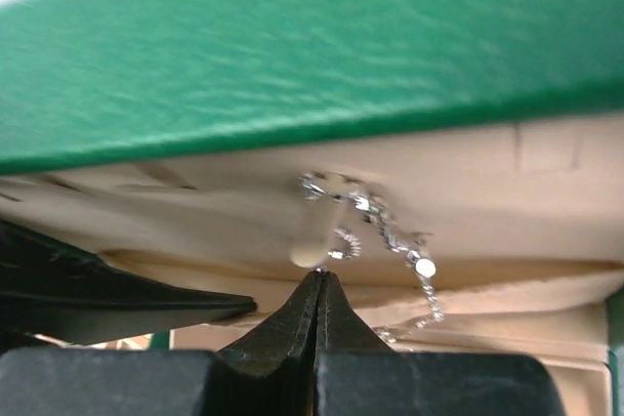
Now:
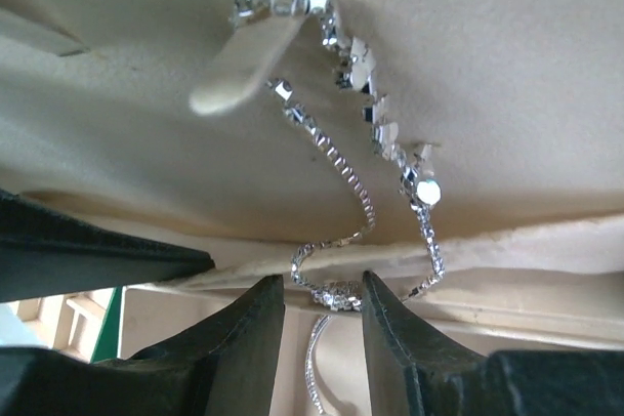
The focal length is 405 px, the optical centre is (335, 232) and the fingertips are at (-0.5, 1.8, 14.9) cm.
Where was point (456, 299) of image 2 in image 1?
[453, 328]
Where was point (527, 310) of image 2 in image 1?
[507, 336]
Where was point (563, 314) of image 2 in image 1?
[534, 338]
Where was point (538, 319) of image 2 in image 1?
[516, 342]
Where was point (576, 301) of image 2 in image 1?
[544, 330]
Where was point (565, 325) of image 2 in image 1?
[536, 347]
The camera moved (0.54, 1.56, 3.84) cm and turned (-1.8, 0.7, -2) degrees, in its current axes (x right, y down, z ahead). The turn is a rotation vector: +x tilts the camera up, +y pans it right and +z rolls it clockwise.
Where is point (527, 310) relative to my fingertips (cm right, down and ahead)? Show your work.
In image 1: (507, 336)
Lens distortion: small
Without the rotation = (507, 336) rotated by (1.8, -0.7, 2) degrees = (496, 328)
Parallax in x = 496 - 527 = -31 px
Pixels from centre = 496 - 335 = 161 px
Depth = (focal length × move right - pixels from centre × move ahead) / parallax = (405 × 0.54 - 161 × 3.84) / (-31) = (218.7 - 618.24) / (-31) = -399.54 / (-31) = 12.9 cm
Right of the camera = (x - centre x) × depth / focal length = (527 - 335) × 12.9 / 405 = 6.1 cm
Down from the camera = (y - centre y) × depth / focal length = (310 - 232) × 12.9 / 405 = 2.5 cm
From the fingertips = (right, down, depth) - fingertips = (6.1, 2.5, 12.9) - (-0.5, 1.8, 14.9) = (6.6, 0.7, -2.0) cm
Is that point where the fingertips would close? no
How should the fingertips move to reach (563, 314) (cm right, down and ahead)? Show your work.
In image 1: (534, 338)
Lens distortion: small
Without the rotation = (534, 338) rotated by (1.8, -0.7, 2) degrees = (523, 331)
Parallax in x = 523 - 563 = -40 px
Pixels from centre = 523 - 335 = 188 px
Depth = (focal length × move right - pixels from centre × move ahead) / parallax = (405 × 0.54 - 188 × 3.84) / (-40) = (218.7 - 721.92) / (-40) = -503.22 / (-40) = 12.6 cm
Right of the camera = (x - centre x) × depth / focal length = (563 - 335) × 12.6 / 405 = 7.1 cm
Down from the camera = (y - centre y) × depth / focal length = (314 - 232) × 12.6 / 405 = 2.6 cm
From the fingertips = (right, down, depth) - fingertips = (7.1, 2.6, 12.6) - (-0.5, 1.8, 14.9) = (7.6, 0.8, -2.3) cm
Is that point where the fingertips would close? no
